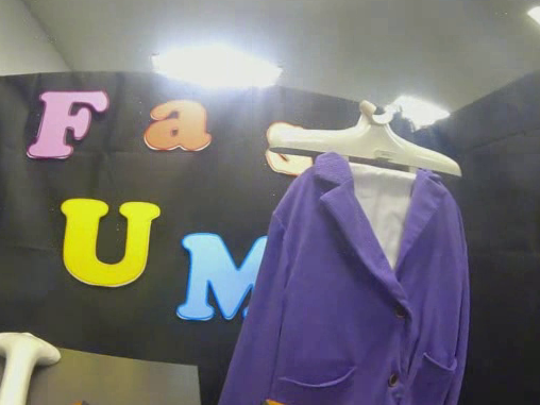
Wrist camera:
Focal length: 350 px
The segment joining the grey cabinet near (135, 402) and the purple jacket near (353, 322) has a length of 33.2 cm.
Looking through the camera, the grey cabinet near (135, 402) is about 34.8 cm away.
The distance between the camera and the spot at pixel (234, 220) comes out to 110.4 cm.
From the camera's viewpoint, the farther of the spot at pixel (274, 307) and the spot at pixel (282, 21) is the spot at pixel (282, 21).
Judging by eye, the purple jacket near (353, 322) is 47.7 cm from the camera.
